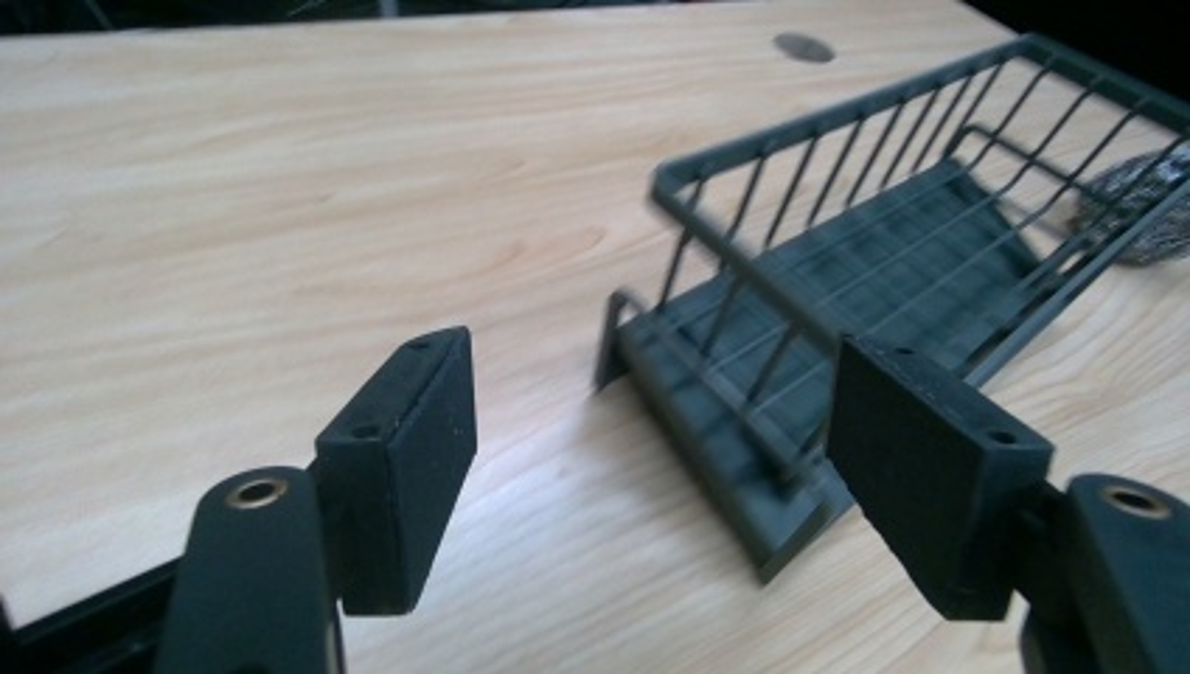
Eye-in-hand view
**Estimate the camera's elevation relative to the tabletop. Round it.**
approximately 0.20 m

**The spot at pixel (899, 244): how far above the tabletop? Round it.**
approximately 0.03 m

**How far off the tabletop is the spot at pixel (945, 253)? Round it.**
approximately 0.03 m

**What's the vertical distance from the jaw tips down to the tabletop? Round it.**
approximately 0.11 m

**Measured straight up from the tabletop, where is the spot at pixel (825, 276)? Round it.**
approximately 0.03 m

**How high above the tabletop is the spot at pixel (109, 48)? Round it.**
approximately 0.00 m

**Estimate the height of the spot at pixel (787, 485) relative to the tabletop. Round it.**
approximately 0.03 m

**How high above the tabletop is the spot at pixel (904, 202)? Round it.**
approximately 0.03 m

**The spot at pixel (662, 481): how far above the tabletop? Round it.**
approximately 0.00 m

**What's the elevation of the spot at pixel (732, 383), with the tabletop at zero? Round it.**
approximately 0.04 m

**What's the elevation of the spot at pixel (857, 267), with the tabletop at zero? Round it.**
approximately 0.03 m

